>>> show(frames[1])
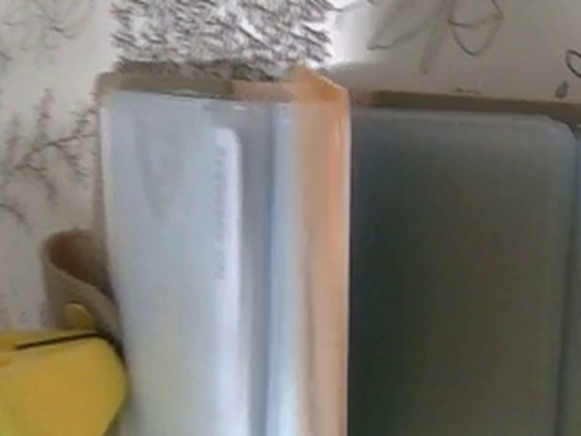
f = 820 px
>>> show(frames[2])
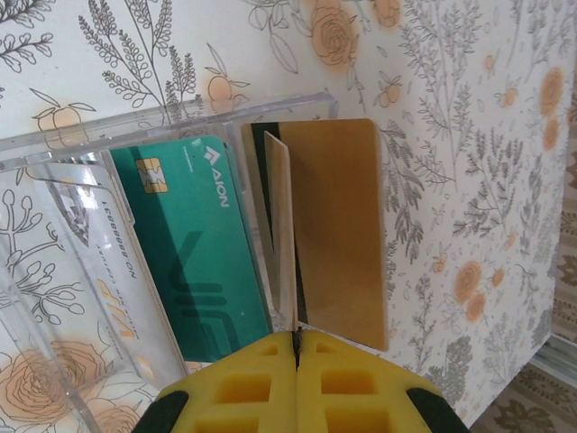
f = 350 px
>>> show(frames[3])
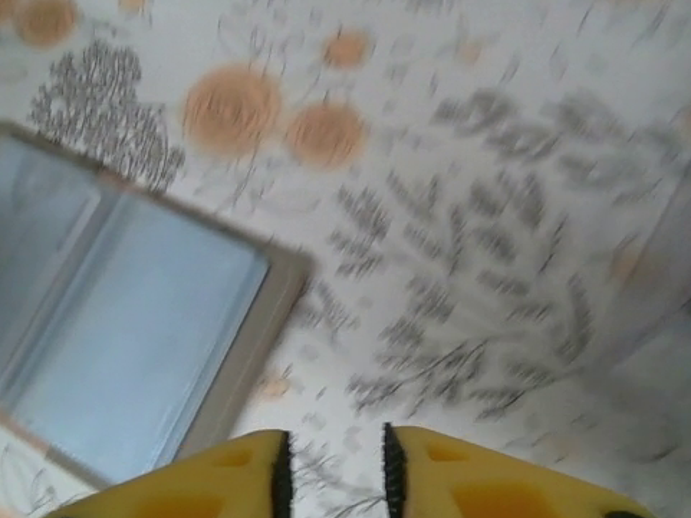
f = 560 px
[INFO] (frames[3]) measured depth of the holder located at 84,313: 21.0 centimeters
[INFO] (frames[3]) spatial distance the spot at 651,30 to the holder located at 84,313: 24.1 centimeters
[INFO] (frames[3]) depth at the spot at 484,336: 19.6 centimeters
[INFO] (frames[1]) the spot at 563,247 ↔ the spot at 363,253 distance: 3.8 centimeters
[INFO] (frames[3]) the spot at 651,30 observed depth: 21.2 centimeters
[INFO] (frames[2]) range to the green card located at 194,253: 11.6 centimeters
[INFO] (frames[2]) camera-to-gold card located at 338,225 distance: 12.1 centimeters
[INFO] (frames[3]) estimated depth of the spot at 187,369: 20.1 centimeters
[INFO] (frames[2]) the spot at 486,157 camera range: 27.7 centimeters
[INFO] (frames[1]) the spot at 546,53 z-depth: 10.9 centimeters
